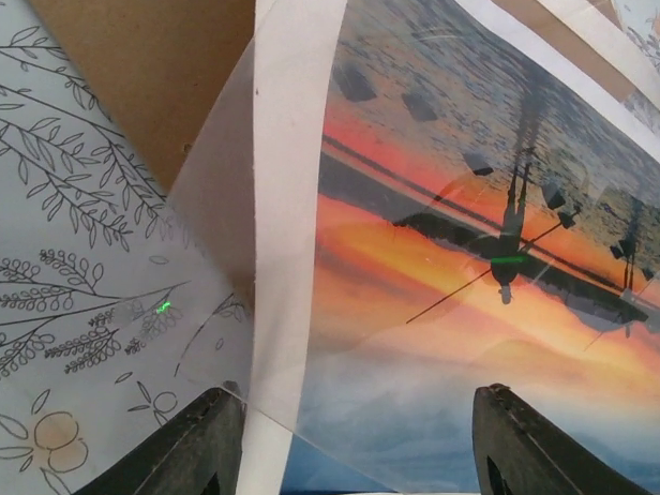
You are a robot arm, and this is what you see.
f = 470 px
Looking at this photo, would you say the point at <153, 26> is nearer to the camera than the point at <432, 147>? Answer yes or no.
Yes.
Check if the point at <495, 207> is closer to camera than the point at <156, 239>. Answer yes or no.
No.
Distance from the point at <153, 26> to the point at <273, 146>?
Approx. 53 millimetres.
Let me know the depth of the point at <283, 390>.
Approx. 161 millimetres.
How much distance lies between the point at <151, 327> and the point at <156, 239>, point to point?
Approx. 27 millimetres.
Let me know the depth of the point at <273, 146>.
Approx. 162 millimetres.
Camera distance of the point at <151, 327>?
Approx. 146 millimetres.
